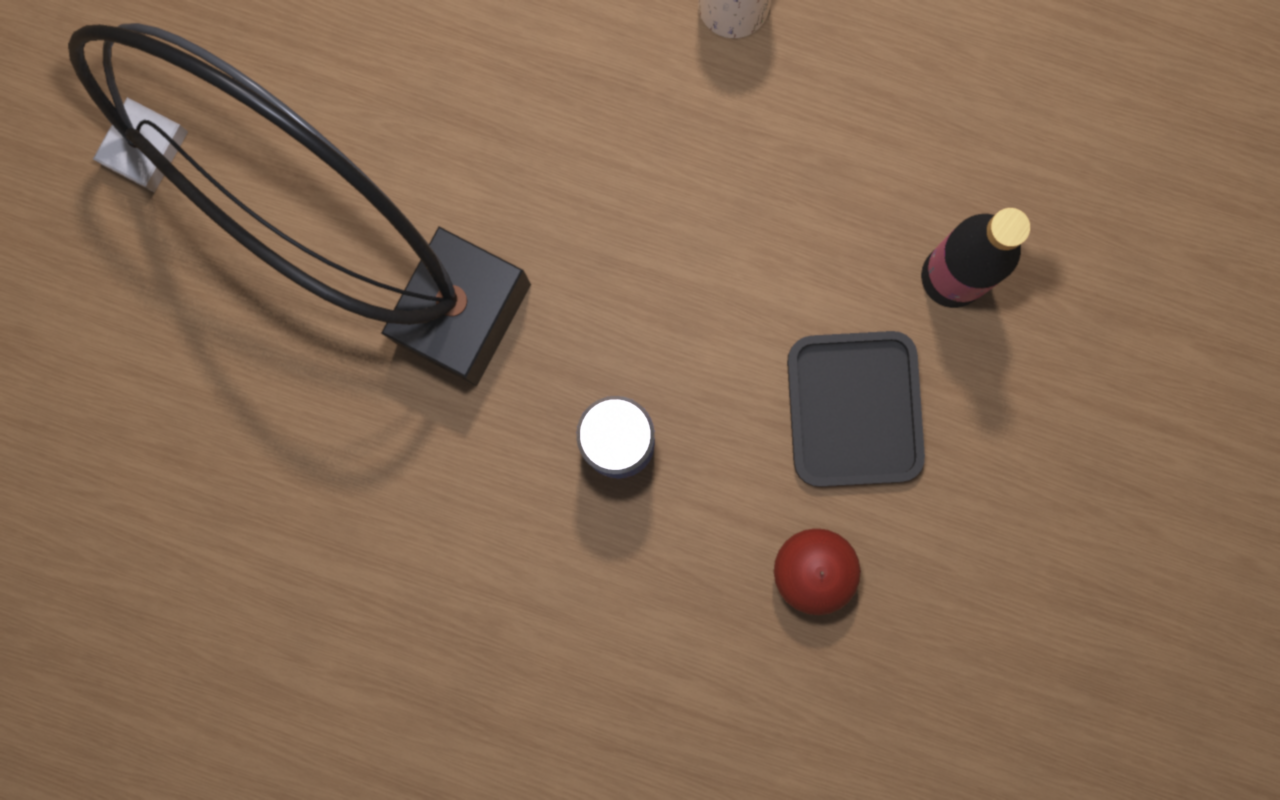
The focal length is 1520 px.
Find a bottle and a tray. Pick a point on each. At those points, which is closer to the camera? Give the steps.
Bottle: at (975, 257), depth ≈ 124.4 cm
Tray: at (855, 408), depth ≈ 140.0 cm
Compare the depths: 124.4 < 140.0
Answer: bottle
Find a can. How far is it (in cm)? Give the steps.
Position in the image: (616, 436)
Opposite edges: (615, 396), (615, 477)
Apparent span = 477 - 396 = 81 px
Actual span ≈ 6.8 cm
Depth = focal length · actual span / apparent span = 1520 · 6.8 / 81 = 127.6 cm
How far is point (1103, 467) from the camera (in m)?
1.40
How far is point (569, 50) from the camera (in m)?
1.44
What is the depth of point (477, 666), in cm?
138.8
